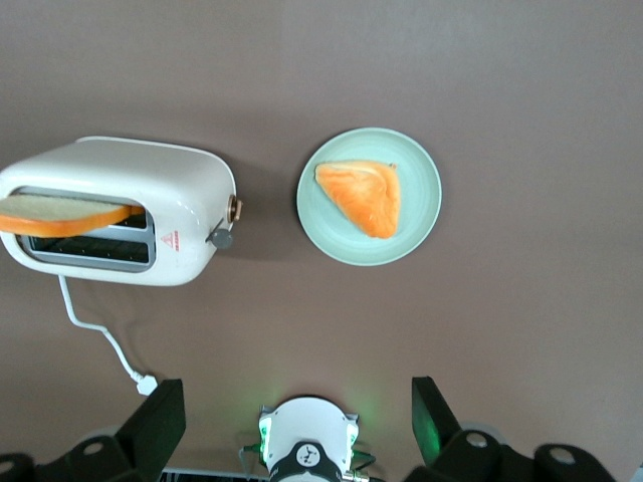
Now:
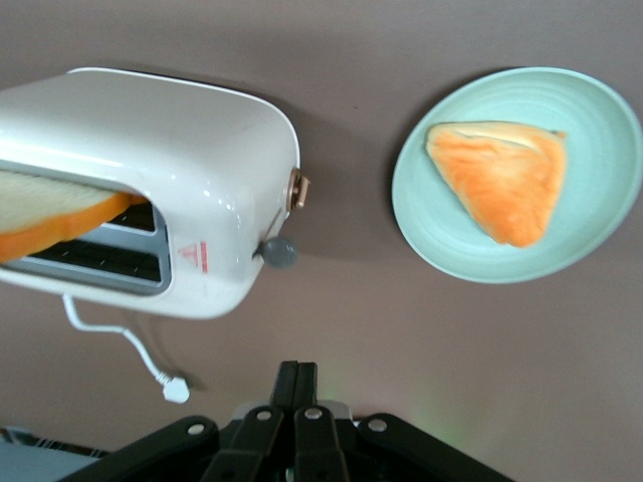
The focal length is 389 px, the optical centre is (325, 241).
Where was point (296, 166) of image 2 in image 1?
[233, 194]
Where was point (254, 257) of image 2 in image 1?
[207, 241]
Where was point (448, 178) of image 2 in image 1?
[329, 195]
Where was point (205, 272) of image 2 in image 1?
[177, 251]
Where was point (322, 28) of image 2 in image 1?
[244, 109]
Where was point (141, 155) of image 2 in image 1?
[140, 182]
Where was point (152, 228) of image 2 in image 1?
[144, 226]
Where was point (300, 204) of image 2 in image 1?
[237, 217]
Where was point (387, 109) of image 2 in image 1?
[289, 156]
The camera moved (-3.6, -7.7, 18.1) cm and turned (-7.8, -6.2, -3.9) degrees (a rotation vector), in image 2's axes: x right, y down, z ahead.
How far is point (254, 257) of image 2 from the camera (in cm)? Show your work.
In image 1: (207, 241)
Lens distortion: small
With the camera's turn undone = (207, 241) rotated by (7.8, 6.2, 3.9) degrees = (253, 182)
Shift in y = 182 - 257 = -75 px
Pixels from centre = 182 - 241 = -59 px
Depth = (focal length · move down - pixels from centre · move ahead) / shift = (389 · (-7.7) - (-59) · 18.1) / (-75) = (-2995.3 - (-1067.9)) / (-75) = -1927.4 / (-75) = 25.7 cm
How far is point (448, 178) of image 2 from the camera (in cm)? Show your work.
In image 1: (329, 195)
Lens distortion: small
With the camera's turn undone = (329, 195) rotated by (7.8, 6.2, 3.9) degrees = (377, 141)
Shift in x = 377 - 448 = -71 px
Pixels from centre = 377 - 325 = 52 px
Depth = (focal length · move right - pixels from centre · move ahead) / shift = (389 · (-3.6) - 52 · 18.1) / (-71) = (-1400.4 - 941.2) / (-71) = -2341.6 / (-71) = 33.0 cm
